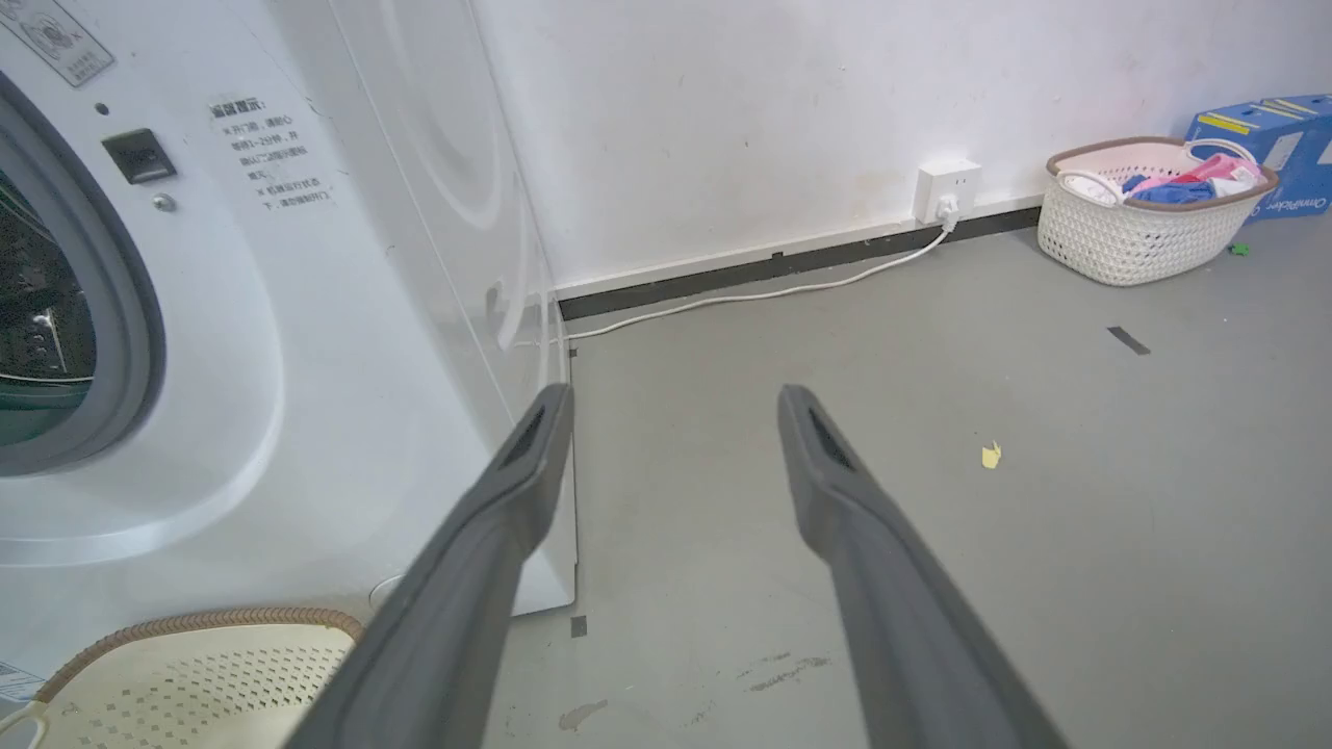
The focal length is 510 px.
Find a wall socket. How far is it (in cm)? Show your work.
Pixel: (950, 178)
Edges: (916, 191), (976, 191)
Apparent span = 976 − 916 = 60 px
Physical span ≈ 10.2 cm
Depth = focal length × physical span / apparent span = 510 × 10.2 / 60 = 86.7 cm
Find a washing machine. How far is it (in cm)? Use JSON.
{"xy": [284, 331], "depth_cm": 26.4}
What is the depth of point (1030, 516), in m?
0.532
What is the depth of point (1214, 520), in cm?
49.3
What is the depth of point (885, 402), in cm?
67.9
